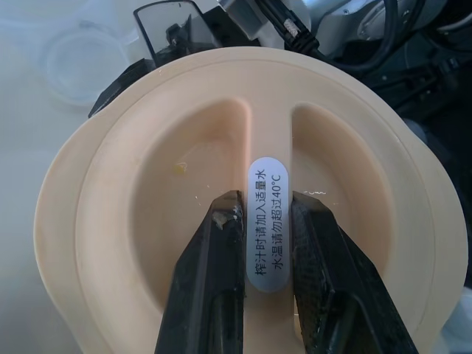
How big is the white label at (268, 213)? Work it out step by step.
Actual span: about 4.3 cm
Opposite edges: (268, 157), (268, 292)
Apparent span = 292 - 157 = 135 px
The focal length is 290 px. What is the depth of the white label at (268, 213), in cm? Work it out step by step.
Depth = focal length * actual span / apparent span = 290 * 4.3 / 135 = 9.2 cm
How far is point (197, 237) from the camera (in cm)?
7.8
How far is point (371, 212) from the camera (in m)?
0.11
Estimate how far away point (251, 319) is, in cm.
8.3
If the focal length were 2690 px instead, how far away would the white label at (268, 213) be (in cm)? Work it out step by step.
Depth = focal length * actual span / apparent span = 2690 * 4.3 / 135 = 85.7 cm
